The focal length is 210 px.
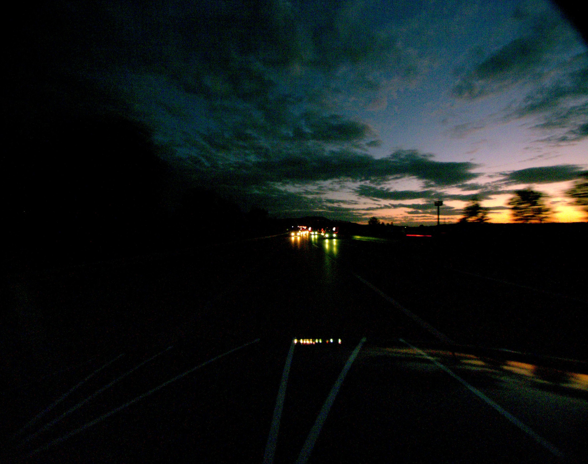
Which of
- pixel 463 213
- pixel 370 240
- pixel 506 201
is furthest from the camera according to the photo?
pixel 463 213

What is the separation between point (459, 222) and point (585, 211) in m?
19.2

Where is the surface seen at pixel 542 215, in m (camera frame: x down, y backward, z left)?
(-2.53, -28.11, -33.72)

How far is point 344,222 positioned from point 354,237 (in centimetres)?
2495

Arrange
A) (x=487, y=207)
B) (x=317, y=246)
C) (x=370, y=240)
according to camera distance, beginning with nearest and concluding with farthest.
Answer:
(x=317, y=246) < (x=370, y=240) < (x=487, y=207)

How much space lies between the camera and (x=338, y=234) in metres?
51.2

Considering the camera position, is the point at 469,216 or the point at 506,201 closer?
the point at 506,201

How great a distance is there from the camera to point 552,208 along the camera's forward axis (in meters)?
27.7

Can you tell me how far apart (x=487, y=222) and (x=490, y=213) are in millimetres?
3628

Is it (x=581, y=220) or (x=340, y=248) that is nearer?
(x=340, y=248)

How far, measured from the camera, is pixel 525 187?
29.4m

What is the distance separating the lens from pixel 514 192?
98.3ft

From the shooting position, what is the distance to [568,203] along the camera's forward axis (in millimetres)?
24111

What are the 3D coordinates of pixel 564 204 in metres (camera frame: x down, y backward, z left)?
(-3.50, -24.33, -31.72)

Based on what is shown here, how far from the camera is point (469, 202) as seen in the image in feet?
125

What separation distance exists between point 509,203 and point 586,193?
276 inches

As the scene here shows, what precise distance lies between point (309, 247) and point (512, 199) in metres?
33.6

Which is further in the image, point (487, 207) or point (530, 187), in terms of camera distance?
point (487, 207)

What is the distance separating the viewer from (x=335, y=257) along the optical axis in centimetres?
1298

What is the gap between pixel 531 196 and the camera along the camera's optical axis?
94.9 feet

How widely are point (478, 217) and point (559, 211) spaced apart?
1126 cm

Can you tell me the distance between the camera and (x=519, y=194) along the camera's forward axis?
2904cm

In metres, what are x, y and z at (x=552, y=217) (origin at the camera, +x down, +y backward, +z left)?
(-2.34, -28.30, -35.21)
